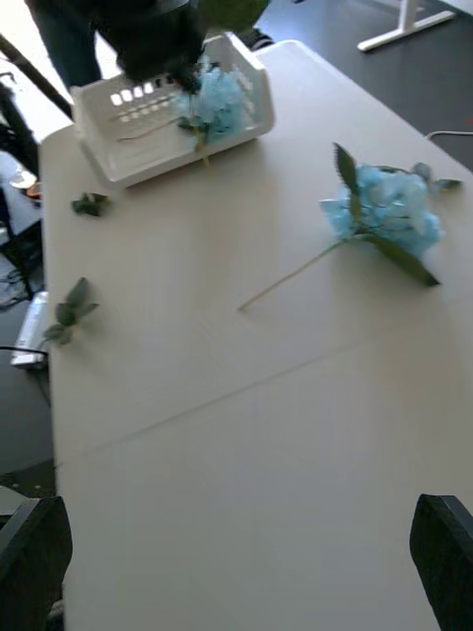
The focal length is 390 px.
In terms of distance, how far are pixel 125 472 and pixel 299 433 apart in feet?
0.696

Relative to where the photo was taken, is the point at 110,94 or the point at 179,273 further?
the point at 110,94

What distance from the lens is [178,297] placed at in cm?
59.8

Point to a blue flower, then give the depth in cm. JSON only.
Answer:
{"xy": [211, 100], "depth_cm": 70.5}

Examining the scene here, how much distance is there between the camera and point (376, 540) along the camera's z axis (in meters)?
0.376

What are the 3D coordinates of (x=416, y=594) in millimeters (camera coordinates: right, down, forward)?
(168, 252, 347)

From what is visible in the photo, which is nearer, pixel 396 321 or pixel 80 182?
pixel 396 321

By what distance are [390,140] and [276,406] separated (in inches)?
21.40

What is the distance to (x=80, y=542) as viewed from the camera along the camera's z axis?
16.90 inches

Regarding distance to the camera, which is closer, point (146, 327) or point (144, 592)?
point (144, 592)

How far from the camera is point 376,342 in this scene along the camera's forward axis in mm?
490

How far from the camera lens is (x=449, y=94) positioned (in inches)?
73.60

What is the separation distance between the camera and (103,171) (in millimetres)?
735

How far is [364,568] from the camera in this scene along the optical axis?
365 millimetres

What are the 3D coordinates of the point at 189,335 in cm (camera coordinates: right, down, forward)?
(-5.9, 2.7, 55.4)

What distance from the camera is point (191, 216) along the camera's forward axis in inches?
27.38

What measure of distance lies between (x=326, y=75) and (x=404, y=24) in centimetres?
191.0

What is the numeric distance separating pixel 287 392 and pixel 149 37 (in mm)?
417
